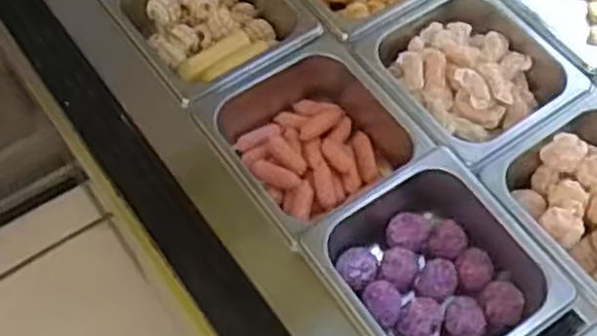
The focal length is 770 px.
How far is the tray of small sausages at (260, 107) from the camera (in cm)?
70.8
